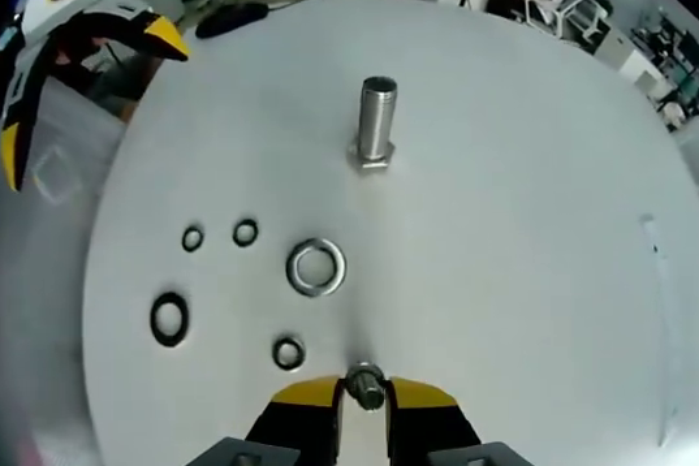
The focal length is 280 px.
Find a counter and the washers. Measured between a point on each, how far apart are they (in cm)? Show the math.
Counter: pixel (510, 202), depth ≈ 17.7 cm
Washers: pixel (314, 266), depth ≈ 16.0 cm
Offset in the image plane ≈ 14.7 cm
Depth offset = 17.7 − 16.0 = 1.7 cm
Distance = √(offset in the image plane² + depth offset²) = √(14.7² + 1.7²) = 14.8 cm
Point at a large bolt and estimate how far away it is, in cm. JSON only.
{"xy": [378, 121], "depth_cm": 14.1}
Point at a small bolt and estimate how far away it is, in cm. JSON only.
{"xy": [367, 385], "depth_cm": 11.4}
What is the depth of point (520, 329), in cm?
14.9
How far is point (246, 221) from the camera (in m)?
0.169
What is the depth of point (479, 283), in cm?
15.8
